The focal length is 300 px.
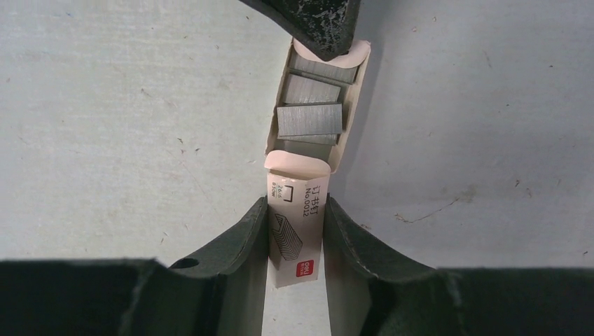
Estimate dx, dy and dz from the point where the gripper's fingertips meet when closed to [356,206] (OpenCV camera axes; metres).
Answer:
(0.030, 0.002, 0.002)

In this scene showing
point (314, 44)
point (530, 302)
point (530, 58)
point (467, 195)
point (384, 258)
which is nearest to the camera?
point (530, 302)

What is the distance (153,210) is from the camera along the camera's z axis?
156mm

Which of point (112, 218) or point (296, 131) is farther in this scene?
point (112, 218)

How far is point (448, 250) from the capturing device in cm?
16.0

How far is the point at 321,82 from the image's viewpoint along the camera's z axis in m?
0.12

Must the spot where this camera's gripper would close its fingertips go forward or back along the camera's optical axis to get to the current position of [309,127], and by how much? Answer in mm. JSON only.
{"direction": "back", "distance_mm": 23}

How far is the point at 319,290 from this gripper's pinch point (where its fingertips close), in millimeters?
59

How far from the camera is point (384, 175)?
0.14m

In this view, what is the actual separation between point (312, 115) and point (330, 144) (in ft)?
0.05

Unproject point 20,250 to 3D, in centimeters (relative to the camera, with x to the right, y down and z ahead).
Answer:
(-15.6, 4.6, 16.7)

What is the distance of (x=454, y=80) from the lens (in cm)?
12.9

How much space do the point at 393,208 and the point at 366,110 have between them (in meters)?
0.05

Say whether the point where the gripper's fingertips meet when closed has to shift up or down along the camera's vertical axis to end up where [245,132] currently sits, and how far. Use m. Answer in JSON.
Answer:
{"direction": "up", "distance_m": 0.033}

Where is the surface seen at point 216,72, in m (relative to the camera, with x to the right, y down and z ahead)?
(-0.036, -0.041, 0.130)

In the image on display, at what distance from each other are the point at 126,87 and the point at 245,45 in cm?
5.7

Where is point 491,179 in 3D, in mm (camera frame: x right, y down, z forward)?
(93, 6, 145)

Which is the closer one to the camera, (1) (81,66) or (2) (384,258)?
(2) (384,258)

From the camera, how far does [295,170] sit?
0.13 m

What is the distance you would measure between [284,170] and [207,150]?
4.2 centimetres

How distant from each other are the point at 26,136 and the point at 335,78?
0.15 meters

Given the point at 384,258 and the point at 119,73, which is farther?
the point at 119,73

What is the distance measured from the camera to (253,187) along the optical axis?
15.0cm

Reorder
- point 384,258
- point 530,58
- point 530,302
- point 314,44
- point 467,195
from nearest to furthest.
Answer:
point 530,302, point 384,258, point 314,44, point 530,58, point 467,195

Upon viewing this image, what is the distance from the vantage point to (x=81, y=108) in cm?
13.8

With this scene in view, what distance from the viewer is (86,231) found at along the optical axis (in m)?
0.16

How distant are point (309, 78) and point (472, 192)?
97 mm
